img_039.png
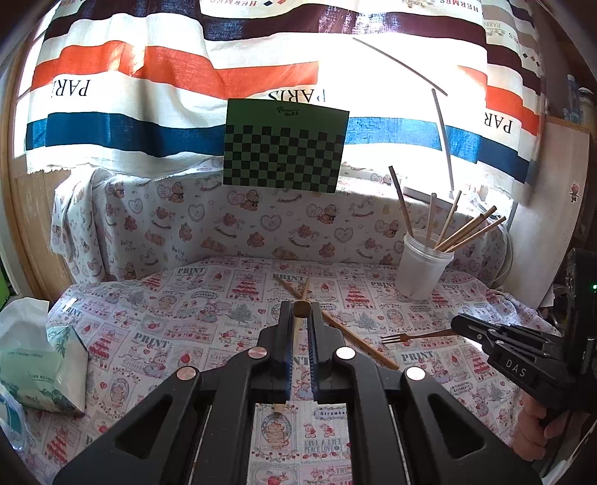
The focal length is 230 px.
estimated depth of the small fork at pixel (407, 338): 283 millimetres.
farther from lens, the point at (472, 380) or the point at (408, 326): The point at (408, 326).
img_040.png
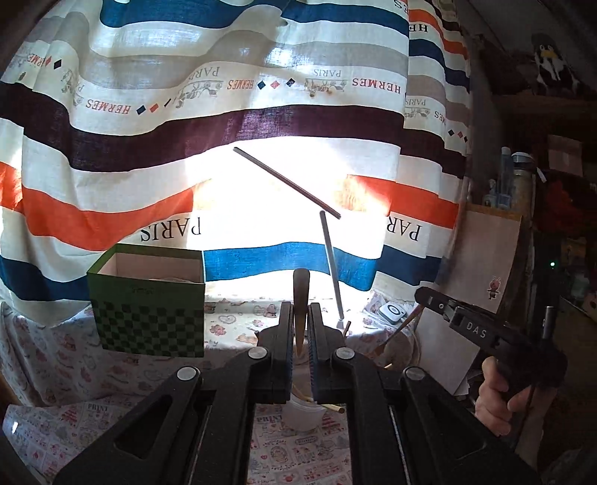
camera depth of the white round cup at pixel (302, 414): 317 millimetres.
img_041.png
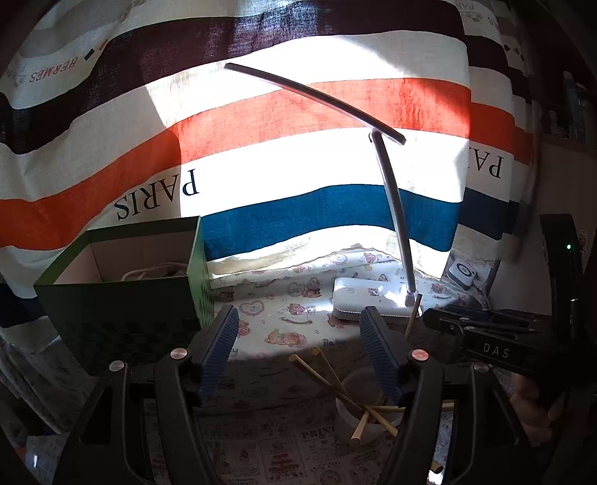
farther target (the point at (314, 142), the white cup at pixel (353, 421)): The point at (314, 142).
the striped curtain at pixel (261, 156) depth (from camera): 268 millimetres.
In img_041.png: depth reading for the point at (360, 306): 297 millimetres.
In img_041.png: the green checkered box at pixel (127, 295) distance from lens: 134 millimetres.
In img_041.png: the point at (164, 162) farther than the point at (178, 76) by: 79 millimetres.
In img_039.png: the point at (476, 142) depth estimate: 315 millimetres.
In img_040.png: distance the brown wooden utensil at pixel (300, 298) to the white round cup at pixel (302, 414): 326 millimetres.
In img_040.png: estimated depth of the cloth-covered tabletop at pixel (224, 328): 394 millimetres.
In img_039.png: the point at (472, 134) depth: 312 millimetres.
